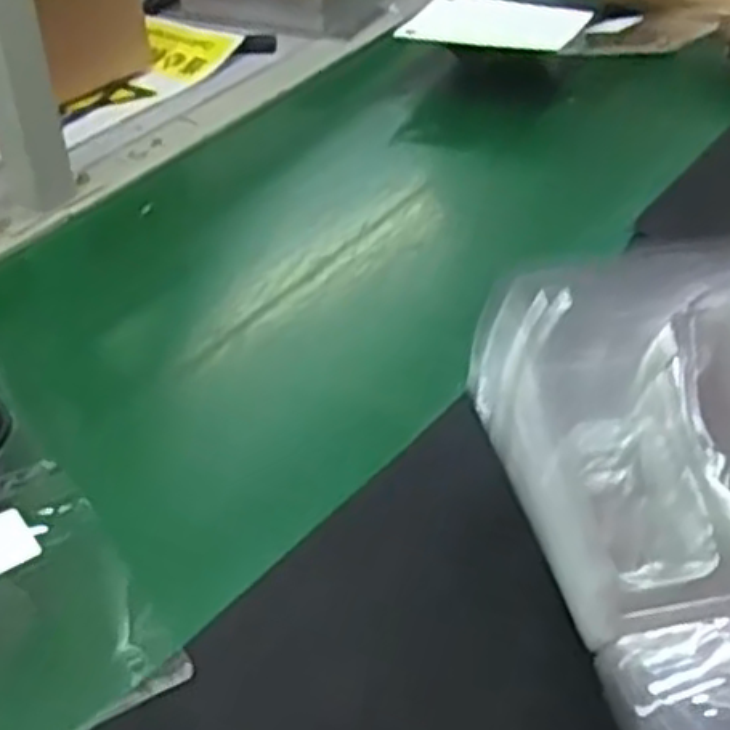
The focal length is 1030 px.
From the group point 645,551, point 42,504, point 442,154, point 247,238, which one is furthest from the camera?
point 442,154

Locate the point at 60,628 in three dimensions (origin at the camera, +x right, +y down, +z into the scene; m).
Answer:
(-0.150, 0.130, 0.493)

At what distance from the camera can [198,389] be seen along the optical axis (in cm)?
70.8

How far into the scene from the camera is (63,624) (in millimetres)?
494

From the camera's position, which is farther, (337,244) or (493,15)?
(493,15)

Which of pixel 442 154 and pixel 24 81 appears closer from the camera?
pixel 24 81

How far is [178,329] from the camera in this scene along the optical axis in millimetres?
736

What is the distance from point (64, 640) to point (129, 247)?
0.370 meters

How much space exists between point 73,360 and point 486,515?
1.052 feet

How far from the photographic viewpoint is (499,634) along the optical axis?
48.4cm

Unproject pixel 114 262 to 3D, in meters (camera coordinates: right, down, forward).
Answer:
(-0.187, -0.077, 0.767)

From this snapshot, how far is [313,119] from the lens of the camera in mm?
949

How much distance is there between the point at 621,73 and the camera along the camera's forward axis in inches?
38.07

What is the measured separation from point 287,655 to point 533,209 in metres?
0.506

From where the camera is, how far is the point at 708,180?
0.805 meters

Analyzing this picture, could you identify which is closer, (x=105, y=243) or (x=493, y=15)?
(x=105, y=243)

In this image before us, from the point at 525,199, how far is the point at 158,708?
0.566 metres

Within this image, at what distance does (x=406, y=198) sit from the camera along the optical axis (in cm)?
86.8

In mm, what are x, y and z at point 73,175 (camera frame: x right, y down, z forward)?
(-237, -153, 837)

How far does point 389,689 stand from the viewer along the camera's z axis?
1.520 ft

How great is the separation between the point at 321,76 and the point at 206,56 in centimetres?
13.3

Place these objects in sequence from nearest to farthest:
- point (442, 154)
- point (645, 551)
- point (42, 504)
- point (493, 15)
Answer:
point (645, 551) < point (42, 504) < point (442, 154) < point (493, 15)

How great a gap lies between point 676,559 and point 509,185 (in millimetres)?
481
